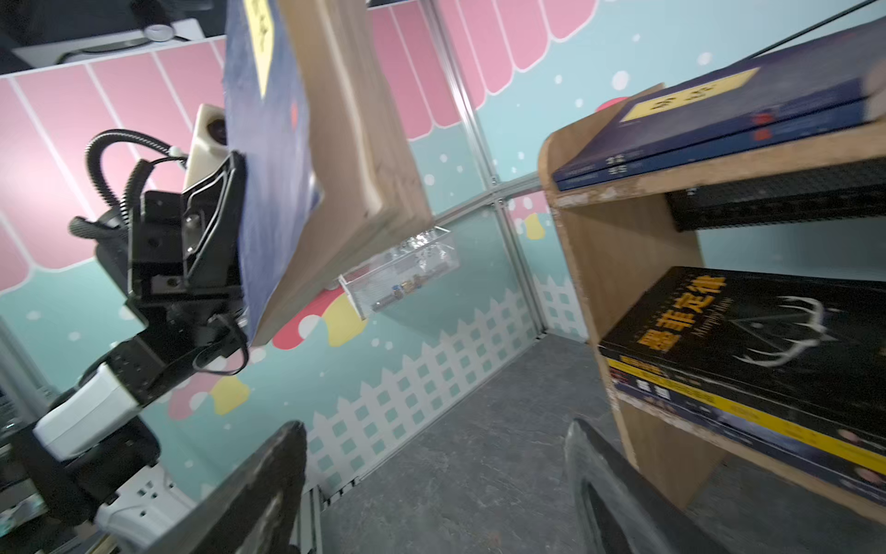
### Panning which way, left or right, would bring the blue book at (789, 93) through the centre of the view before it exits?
Right.

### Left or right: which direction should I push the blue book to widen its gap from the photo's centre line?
Right.

